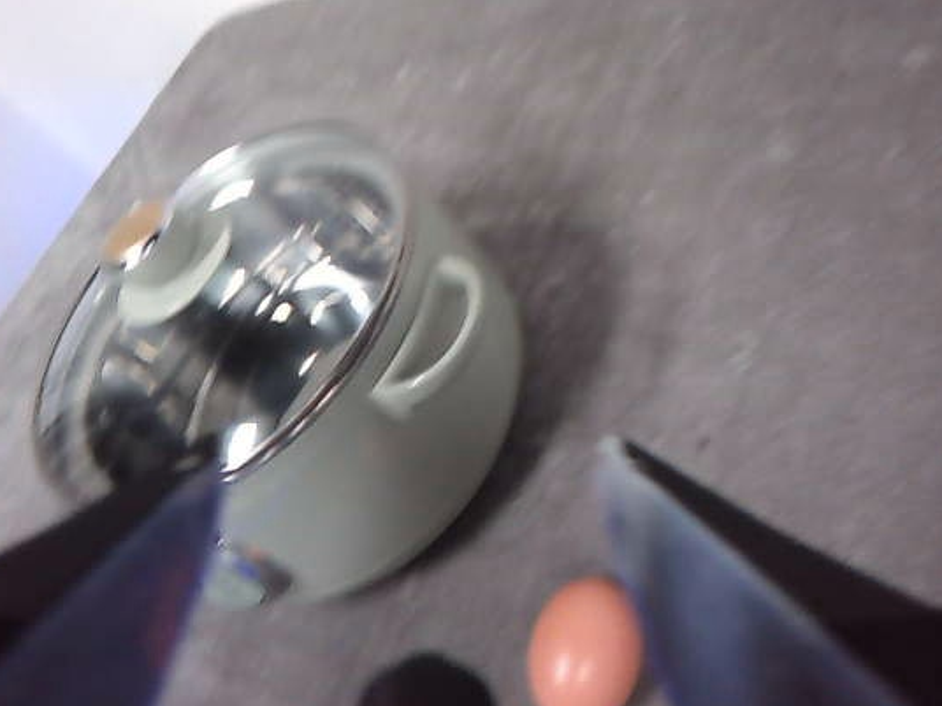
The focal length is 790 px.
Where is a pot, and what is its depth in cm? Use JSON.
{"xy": [364, 408], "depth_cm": 33.0}
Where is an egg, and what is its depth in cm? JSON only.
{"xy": [586, 650], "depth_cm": 31.9}
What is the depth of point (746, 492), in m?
0.349
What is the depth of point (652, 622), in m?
0.111
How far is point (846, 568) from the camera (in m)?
0.087
